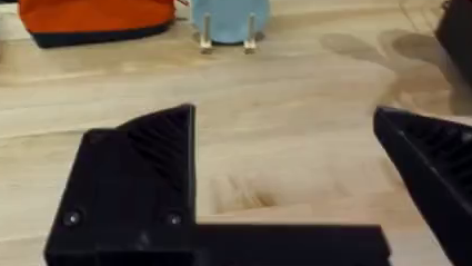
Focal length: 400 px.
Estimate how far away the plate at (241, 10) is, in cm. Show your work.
Real size ≈ 11.4 cm
Edge pixels: (191, 10), (269, 10)
Size in the image = 269 - 191 = 78 px
Distance from the camera = focal length × real size / size in the image = 400 × 11.4 / 78 = 58.5 cm
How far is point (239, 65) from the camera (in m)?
0.62
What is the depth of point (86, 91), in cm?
59.2
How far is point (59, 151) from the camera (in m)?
0.53
